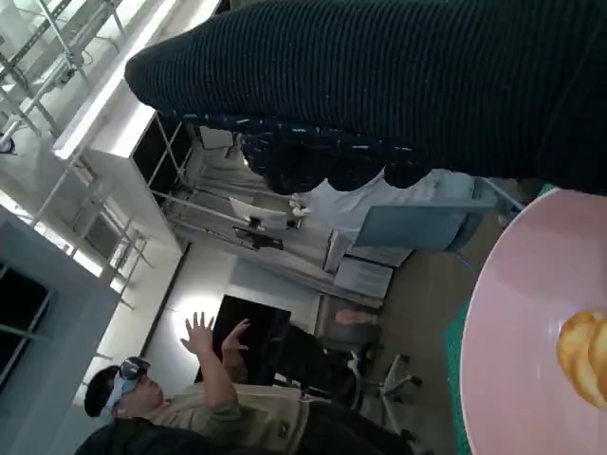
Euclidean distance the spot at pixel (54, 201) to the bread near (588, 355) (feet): 10.9
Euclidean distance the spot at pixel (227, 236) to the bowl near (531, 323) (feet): 13.3
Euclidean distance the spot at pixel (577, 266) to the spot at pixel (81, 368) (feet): 12.3
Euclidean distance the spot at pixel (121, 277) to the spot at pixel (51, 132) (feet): 6.2
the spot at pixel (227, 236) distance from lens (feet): 13.9
